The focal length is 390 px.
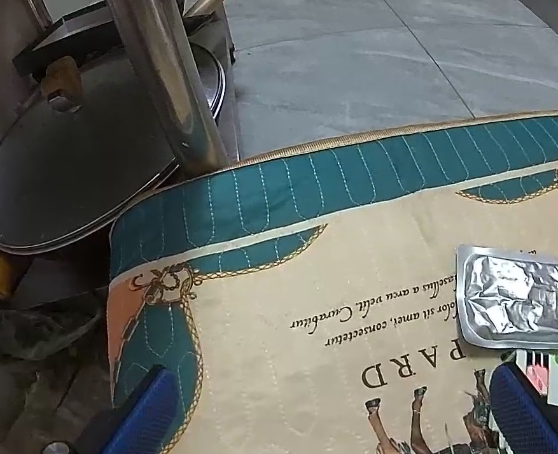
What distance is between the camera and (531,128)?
0.913 ft

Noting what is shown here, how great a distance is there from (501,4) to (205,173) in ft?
3.536

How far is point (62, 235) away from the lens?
0.306 m

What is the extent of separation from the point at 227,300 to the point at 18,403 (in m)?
0.371

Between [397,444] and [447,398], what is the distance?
3.8cm

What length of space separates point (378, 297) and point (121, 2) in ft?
0.741

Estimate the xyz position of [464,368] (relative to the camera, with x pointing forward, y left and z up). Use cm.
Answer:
(19.3, -10.3, -7.9)

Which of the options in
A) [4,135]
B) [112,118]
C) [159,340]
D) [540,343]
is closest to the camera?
[540,343]

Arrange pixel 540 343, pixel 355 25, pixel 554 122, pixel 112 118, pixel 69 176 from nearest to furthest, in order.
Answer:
pixel 540 343 < pixel 554 122 < pixel 69 176 < pixel 112 118 < pixel 355 25

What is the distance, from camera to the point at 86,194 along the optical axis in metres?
0.325

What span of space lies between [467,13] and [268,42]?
0.532m

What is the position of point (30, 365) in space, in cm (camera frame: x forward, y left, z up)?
(39.2, 31.3, -15.8)

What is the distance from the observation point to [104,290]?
412 mm

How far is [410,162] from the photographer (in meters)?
0.274

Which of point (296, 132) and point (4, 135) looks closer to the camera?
point (4, 135)

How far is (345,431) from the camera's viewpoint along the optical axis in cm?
18.7

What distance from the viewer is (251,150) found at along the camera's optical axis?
637 millimetres

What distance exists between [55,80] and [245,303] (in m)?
0.303

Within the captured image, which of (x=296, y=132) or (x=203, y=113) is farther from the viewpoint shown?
(x=296, y=132)

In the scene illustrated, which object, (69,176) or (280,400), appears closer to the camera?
(280,400)

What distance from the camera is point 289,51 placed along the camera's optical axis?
0.793 meters

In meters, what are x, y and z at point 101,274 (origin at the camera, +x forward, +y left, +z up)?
(0.412, 0.203, -0.050)

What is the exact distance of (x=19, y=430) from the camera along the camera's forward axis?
32.6 cm
